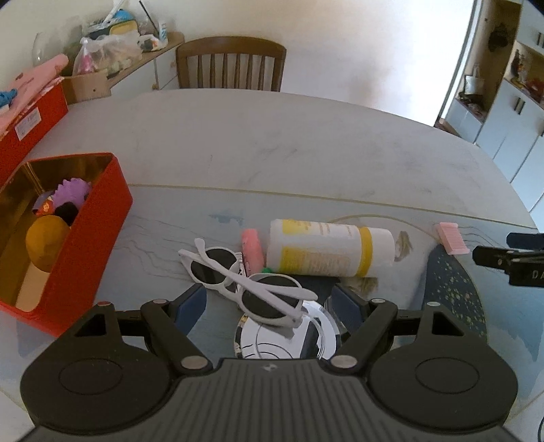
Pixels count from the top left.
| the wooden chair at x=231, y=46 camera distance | 0.830m. |
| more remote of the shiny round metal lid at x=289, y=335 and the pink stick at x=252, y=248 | The pink stick. |
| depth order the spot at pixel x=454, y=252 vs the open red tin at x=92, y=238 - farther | The spot at pixel x=454, y=252. |
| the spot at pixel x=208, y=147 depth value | 0.335m. |
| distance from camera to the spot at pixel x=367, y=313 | 0.100m. |
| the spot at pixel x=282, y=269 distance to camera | 0.197m. |
